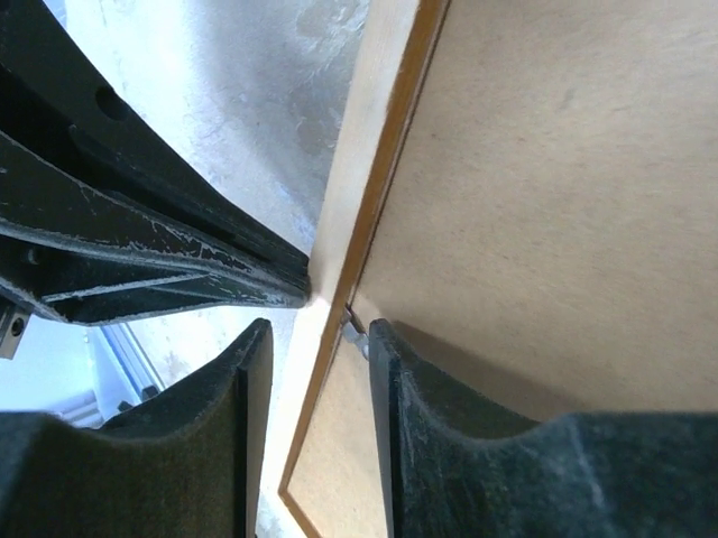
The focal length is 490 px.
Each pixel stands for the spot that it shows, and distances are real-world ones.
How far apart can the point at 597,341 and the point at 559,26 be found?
2.53 inches

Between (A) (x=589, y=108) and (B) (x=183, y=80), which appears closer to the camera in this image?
(A) (x=589, y=108)

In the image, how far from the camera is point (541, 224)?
109 mm

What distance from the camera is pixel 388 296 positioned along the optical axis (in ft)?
0.49

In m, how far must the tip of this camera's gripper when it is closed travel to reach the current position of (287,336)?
0.07

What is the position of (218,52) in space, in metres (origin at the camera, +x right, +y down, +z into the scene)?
(-0.059, -0.091, 0.201)

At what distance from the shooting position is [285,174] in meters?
0.19

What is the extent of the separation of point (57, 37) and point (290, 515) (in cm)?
21.9

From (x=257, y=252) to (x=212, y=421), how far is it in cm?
7.9

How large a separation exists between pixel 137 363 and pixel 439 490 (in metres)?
0.45

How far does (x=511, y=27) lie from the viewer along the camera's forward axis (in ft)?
0.33

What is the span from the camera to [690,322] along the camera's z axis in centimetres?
9.3

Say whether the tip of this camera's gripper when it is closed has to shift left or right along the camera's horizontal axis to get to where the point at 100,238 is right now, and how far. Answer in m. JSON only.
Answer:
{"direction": "left", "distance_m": 0.049}

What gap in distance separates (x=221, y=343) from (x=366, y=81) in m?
0.21

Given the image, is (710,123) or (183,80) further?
(183,80)

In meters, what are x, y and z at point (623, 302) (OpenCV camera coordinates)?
(0.053, 0.007, 0.101)

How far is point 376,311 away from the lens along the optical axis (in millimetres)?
157

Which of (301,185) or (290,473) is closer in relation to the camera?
(301,185)

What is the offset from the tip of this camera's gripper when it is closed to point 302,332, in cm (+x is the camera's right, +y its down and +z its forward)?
(-0.9, 0.5, 2.9)

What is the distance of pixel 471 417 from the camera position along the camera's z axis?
0.246 feet

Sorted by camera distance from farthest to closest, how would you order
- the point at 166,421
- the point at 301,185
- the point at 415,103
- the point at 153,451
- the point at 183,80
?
the point at 183,80 > the point at 301,185 > the point at 415,103 > the point at 166,421 > the point at 153,451

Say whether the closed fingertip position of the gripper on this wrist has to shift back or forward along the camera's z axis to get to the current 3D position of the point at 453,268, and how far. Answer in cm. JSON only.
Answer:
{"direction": "back", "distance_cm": 1.9}

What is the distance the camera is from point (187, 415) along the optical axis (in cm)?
7.2

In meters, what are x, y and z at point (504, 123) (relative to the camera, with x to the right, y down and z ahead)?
(0.031, -0.032, 0.108)

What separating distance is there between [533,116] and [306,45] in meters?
0.09

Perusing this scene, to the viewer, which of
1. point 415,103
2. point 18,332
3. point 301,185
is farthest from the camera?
point 301,185

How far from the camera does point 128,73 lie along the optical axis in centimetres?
27.8
